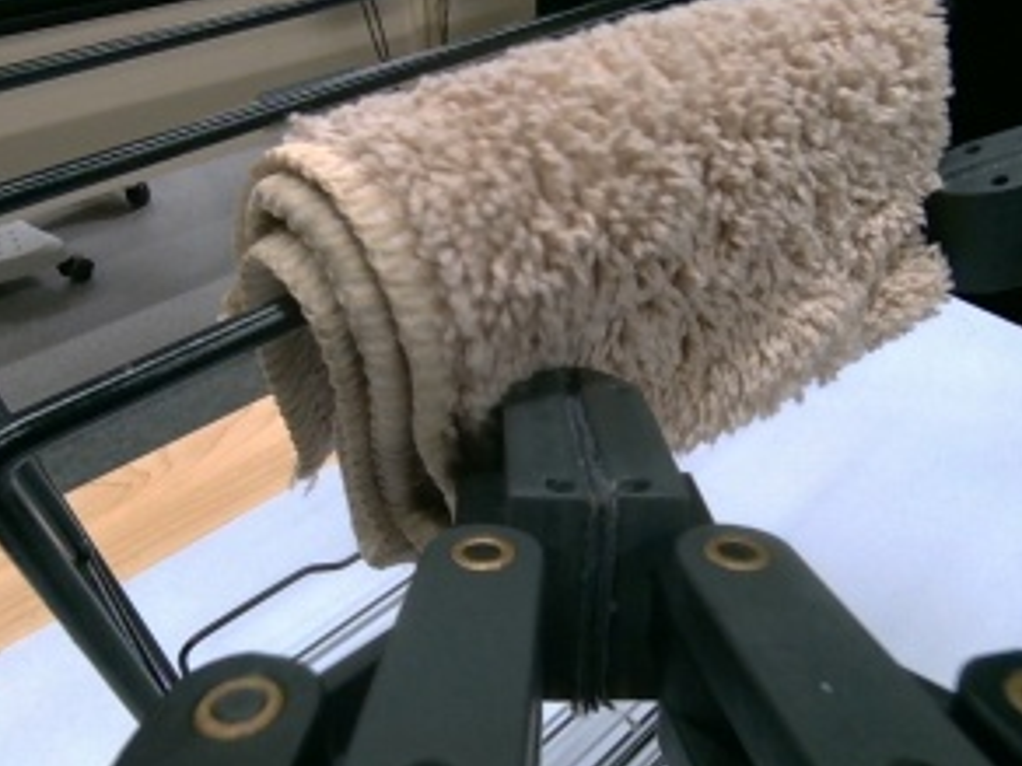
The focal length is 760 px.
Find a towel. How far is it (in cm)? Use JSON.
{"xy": [621, 232], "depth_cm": 10.9}
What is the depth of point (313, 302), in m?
0.100
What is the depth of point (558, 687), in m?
0.080
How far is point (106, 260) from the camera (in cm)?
171.2
